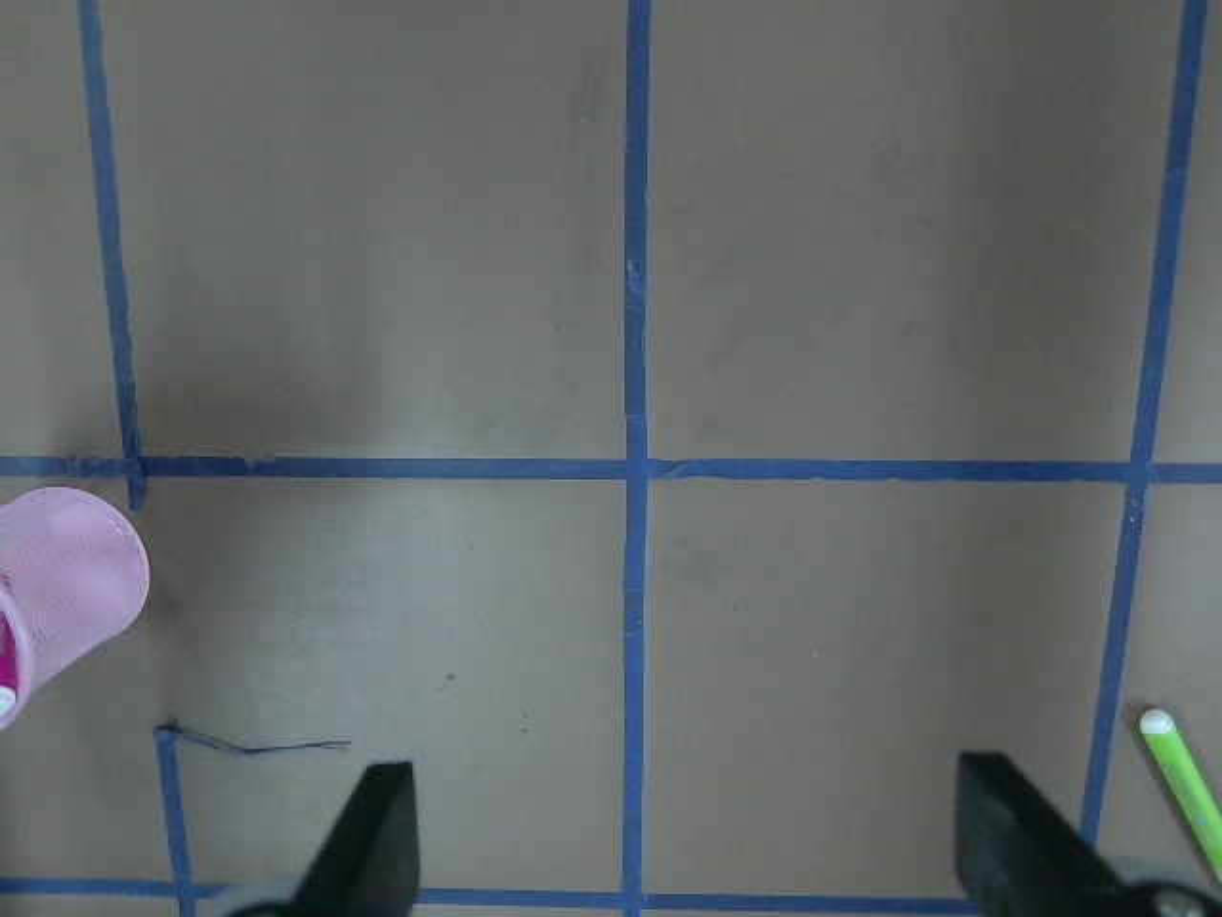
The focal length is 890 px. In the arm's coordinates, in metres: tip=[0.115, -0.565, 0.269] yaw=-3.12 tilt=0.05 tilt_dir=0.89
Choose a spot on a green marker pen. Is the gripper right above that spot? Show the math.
Green marker pen: at (1159, 734)
Spot straight below the gripper: (659, 494)
Error right in the picture ~ 0.242 m
Error up in the picture ~ -0.122 m
Picture right, in the arm's axes = (cos(yaw), sin(yaw)) = (cos(-3.12), sin(-3.12)) = (-1.000, -0.022)
Picture up, in the arm's axes = (-sin(yaw), cos(yaw)) = (0.022, -1.000)
Move = error right * picture right + error up * picture up = 0.242 * (-1.000, -0.022) + (-0.122) * (0.022, -1.000) = (-0.245, 0.117) m
Target = tip + move = (0.115, -0.565) + (-0.245, 0.117) = (-0.130, -0.448) m
Distance to move = sqrt((-0.245)**2 + 0.117**2) = 0.272 m
Lined up (within 0.02 m)? 0.272 >= 0.02, so no
